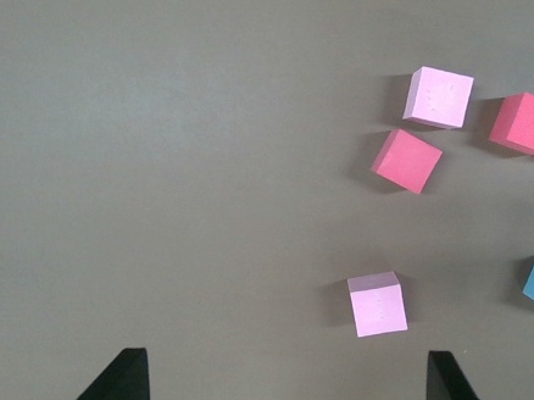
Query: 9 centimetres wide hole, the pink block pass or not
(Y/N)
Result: Y
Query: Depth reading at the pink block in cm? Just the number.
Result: 58.6
